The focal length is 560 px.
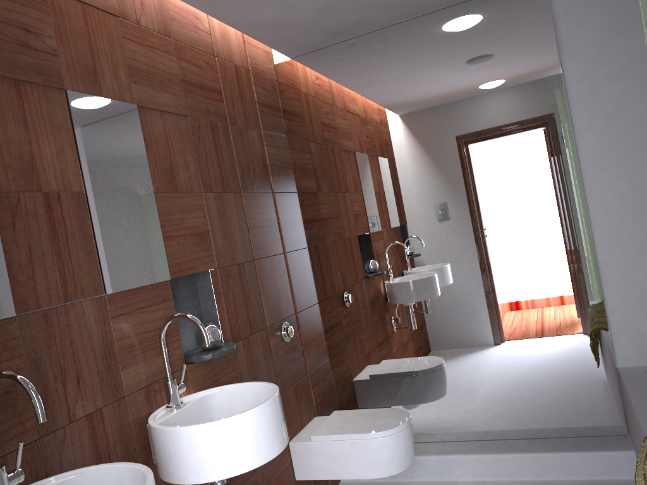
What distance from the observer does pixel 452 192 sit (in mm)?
2839

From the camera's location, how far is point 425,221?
2.90m

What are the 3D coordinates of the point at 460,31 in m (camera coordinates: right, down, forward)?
(0.67, -1.04, 2.76)

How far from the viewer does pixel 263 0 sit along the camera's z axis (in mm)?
2308

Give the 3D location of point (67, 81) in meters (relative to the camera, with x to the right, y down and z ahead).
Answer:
(-0.78, -0.49, 1.72)

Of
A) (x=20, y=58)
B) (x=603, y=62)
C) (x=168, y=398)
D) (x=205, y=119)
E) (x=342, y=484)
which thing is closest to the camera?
(x=20, y=58)

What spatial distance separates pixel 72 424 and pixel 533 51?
96.6 inches

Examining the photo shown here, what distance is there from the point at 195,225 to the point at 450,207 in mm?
1321

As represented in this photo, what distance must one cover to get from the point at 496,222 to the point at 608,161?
0.57 m

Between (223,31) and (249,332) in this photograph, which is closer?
(249,332)

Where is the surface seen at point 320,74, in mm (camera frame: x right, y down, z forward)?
(-15, -911, 3043)

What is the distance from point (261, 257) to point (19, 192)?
50.6 inches

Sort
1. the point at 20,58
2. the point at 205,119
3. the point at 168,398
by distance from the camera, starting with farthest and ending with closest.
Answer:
the point at 205,119 → the point at 168,398 → the point at 20,58

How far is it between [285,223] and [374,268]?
539mm

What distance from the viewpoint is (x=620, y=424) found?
8.67 feet

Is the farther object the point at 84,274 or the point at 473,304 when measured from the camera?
the point at 473,304

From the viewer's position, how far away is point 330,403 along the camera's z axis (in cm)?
308

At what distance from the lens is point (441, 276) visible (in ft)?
9.49

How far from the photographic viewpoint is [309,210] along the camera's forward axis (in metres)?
3.13

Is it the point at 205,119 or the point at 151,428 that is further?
the point at 205,119

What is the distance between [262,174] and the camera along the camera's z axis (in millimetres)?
2803

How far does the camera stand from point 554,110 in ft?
8.65

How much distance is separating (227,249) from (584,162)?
1.70 m
